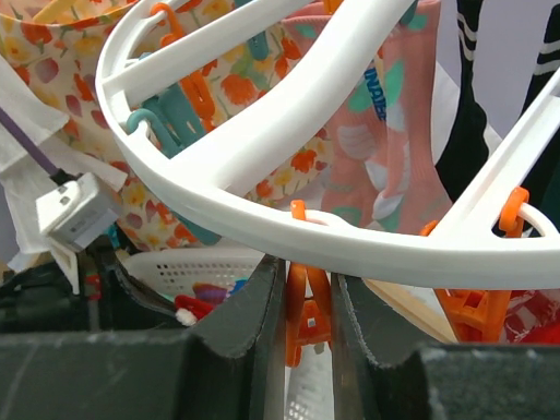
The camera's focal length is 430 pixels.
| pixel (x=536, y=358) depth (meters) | 0.032 |
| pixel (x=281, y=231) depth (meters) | 0.117 |
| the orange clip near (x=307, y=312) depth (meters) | 0.132 |
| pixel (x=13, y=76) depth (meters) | 0.405 |
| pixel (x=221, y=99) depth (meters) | 0.527 |
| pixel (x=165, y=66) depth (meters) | 0.200 |
